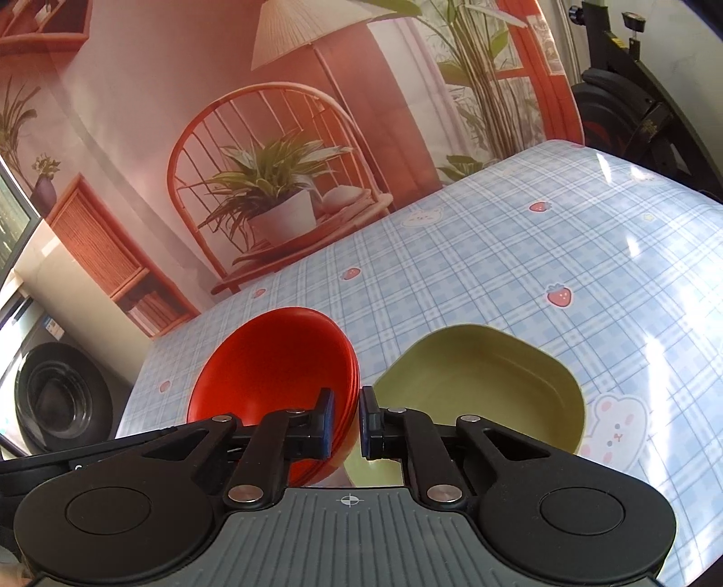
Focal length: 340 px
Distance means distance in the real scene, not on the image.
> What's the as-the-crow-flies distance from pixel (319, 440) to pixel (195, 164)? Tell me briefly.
Roughly 67.6 cm in a straight line.
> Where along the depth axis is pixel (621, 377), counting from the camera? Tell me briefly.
Close to 19.9 cm.
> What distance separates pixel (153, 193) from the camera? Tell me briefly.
60.7 cm.
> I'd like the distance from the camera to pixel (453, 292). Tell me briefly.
Around 35.7 cm.
